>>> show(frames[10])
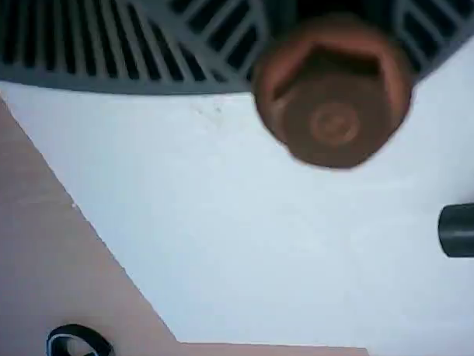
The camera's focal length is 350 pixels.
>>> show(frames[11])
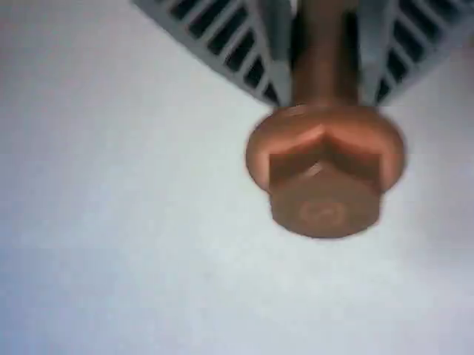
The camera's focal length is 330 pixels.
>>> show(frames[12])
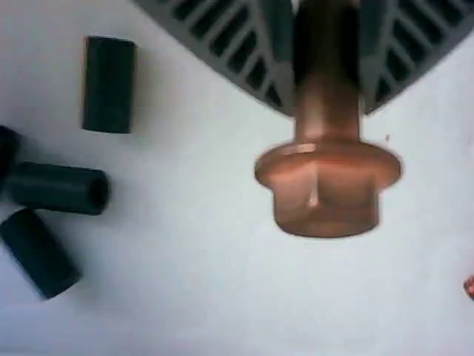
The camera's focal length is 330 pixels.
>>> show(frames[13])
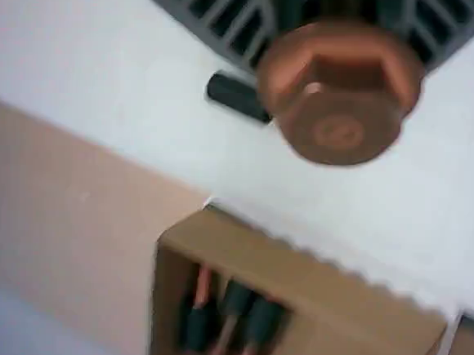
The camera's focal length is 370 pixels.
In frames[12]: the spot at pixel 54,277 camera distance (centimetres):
23.0
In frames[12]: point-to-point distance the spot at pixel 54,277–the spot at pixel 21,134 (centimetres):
10.6
